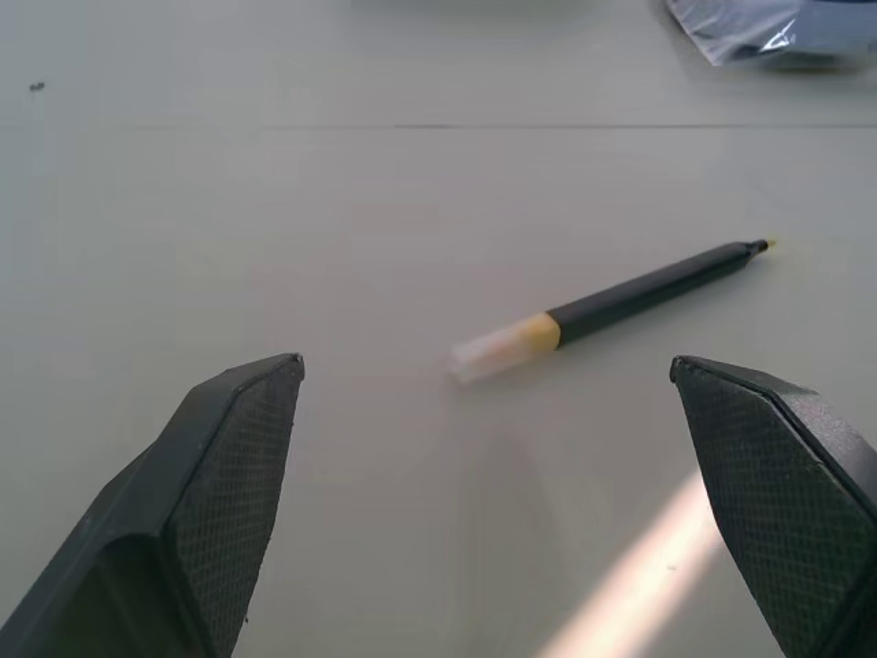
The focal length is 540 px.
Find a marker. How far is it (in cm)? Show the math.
Location: (622, 295)
Endpoints: (605, 289), (617, 321)
Size in the image = √((617 − 605)² + (321 − 289)²) = 34 px
Actual size ≈ 1.1 cm
Depth = focal length × actual size / size in the image = 540 × 1.1 / 34 = 17.5 cm
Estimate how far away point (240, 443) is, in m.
0.072
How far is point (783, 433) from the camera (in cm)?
7.0
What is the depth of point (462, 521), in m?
0.132
